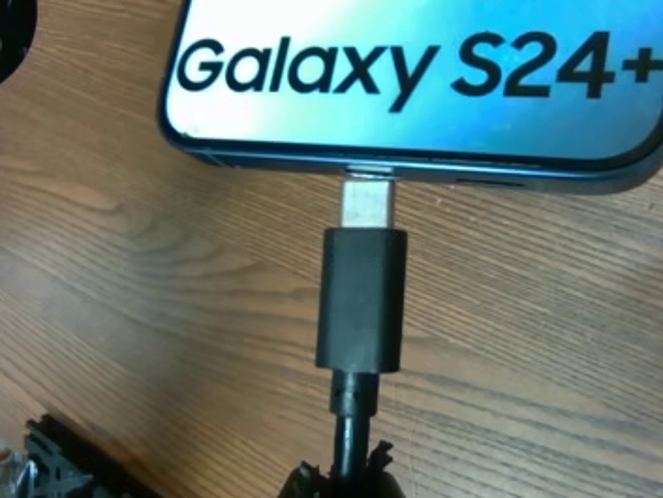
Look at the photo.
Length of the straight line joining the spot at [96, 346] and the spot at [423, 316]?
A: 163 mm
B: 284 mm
B
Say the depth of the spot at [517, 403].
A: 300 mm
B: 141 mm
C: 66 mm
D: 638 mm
A
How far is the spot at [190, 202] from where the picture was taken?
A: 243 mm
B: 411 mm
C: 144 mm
B
